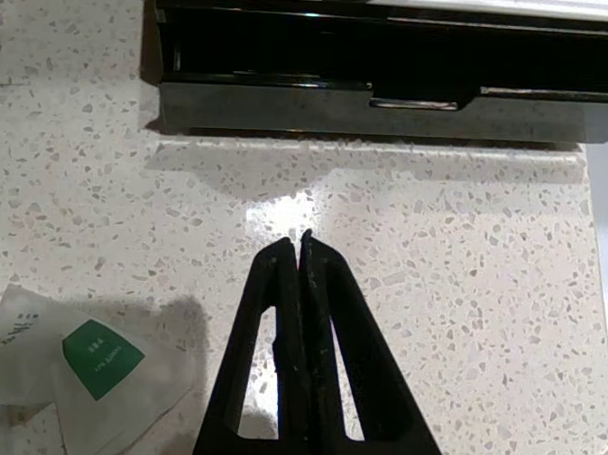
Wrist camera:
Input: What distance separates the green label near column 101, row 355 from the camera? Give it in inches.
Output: Maybe 9.2 inches.
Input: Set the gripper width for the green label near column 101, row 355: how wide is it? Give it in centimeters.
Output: About 2.7 centimeters across.
